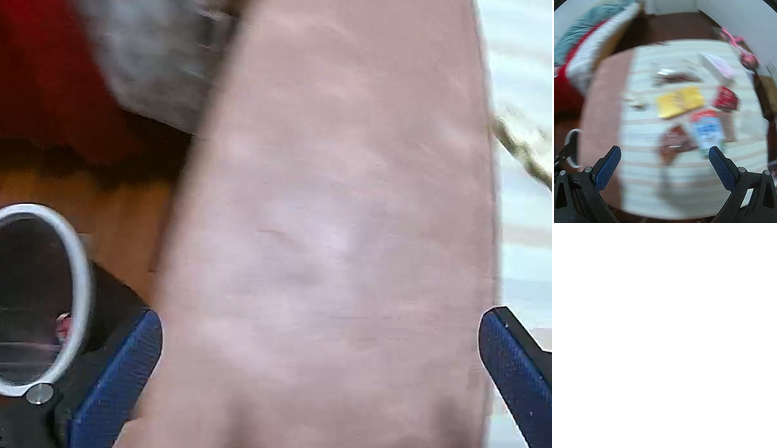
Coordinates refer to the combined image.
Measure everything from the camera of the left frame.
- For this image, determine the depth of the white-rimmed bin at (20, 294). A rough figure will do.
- 541 mm
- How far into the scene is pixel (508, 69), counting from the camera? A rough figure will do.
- 262 mm
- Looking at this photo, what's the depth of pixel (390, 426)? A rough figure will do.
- 187 mm
